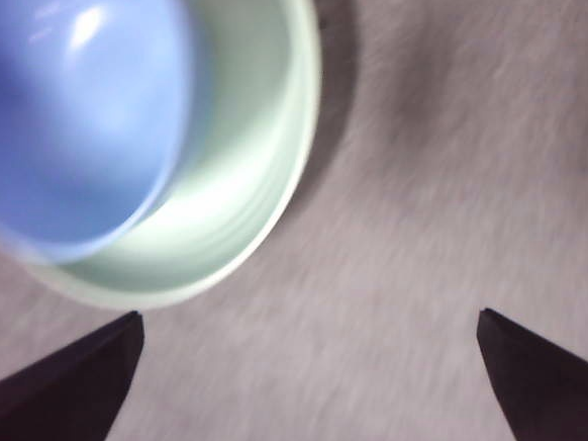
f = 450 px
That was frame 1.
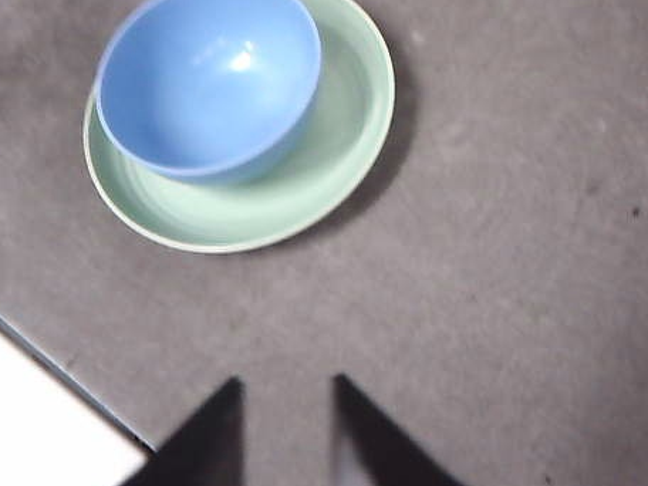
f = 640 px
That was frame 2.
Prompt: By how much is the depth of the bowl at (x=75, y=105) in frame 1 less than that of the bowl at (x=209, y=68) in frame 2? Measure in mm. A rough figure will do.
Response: 176

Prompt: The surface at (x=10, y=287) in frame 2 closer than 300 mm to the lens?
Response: no

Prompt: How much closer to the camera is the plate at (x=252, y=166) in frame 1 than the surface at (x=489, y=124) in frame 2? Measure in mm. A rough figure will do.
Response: 168

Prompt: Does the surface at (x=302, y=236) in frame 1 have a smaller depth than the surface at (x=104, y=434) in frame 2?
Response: yes

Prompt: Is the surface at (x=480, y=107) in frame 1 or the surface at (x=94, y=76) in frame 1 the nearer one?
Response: surface at (x=480, y=107) in frame 1

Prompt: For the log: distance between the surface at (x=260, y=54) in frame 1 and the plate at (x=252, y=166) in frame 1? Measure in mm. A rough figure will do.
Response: 52

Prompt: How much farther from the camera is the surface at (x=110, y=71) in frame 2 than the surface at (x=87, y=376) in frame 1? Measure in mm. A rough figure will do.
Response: 281

